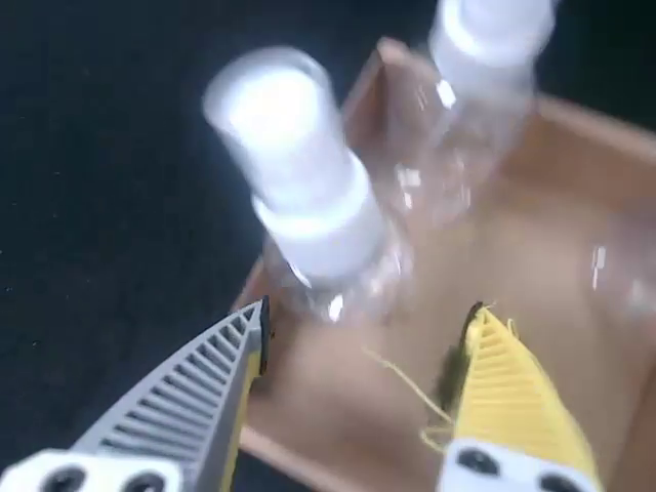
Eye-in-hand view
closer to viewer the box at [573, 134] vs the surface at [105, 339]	the box at [573, 134]
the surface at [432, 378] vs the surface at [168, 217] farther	the surface at [168, 217]
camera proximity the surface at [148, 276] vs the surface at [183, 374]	the surface at [183, 374]
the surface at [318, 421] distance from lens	195 millimetres
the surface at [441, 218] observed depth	206 millimetres
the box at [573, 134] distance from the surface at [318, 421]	148 millimetres
